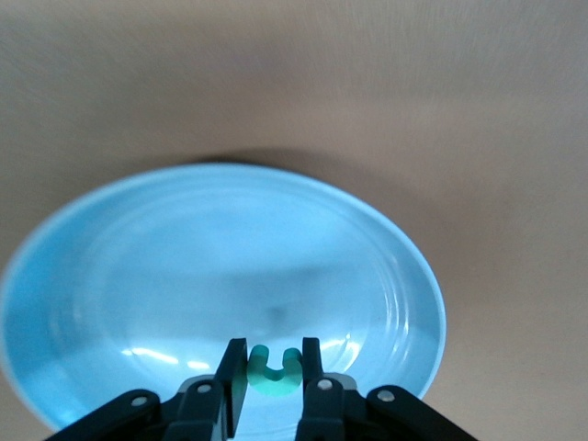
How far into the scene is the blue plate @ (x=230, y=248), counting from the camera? 15.6 cm
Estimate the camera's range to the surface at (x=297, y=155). 14.4 cm
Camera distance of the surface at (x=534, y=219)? 16.8 cm
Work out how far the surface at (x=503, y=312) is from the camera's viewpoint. 19.7 cm
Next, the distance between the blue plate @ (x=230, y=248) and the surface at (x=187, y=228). 2.0 cm
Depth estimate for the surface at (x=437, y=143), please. 14.6 cm
